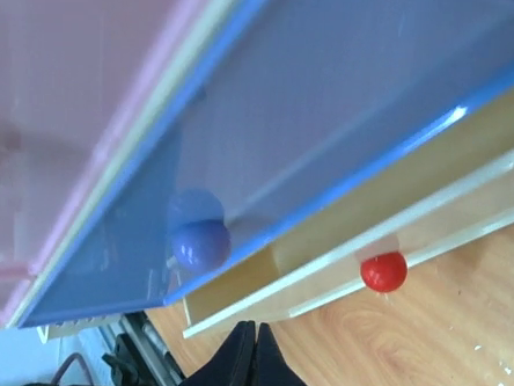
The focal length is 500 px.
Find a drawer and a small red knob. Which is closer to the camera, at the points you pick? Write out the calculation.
Drawer: at (337, 77), depth ≈ 9.6 cm
Small red knob: at (384, 268), depth ≈ 20.1 cm
Depths: 9.6 < 20.1
Answer: drawer
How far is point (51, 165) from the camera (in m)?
0.106
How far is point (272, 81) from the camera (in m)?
0.092
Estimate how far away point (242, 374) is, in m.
0.099
